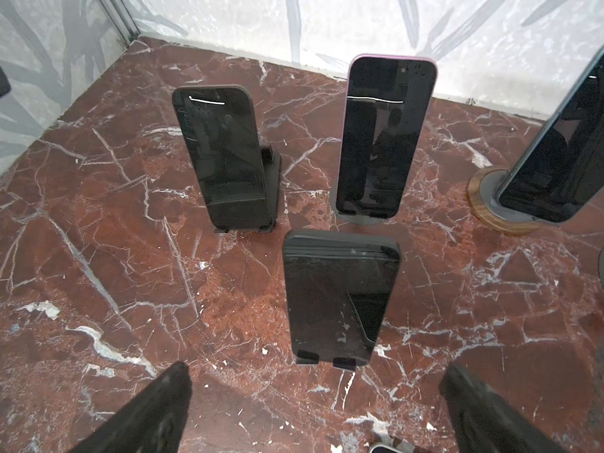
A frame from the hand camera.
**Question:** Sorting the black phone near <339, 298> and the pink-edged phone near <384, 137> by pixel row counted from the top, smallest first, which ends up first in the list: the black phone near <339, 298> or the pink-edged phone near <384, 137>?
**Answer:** the pink-edged phone

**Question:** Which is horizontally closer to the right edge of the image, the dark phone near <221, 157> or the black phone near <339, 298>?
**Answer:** the black phone

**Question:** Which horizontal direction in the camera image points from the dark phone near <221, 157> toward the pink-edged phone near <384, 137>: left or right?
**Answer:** right

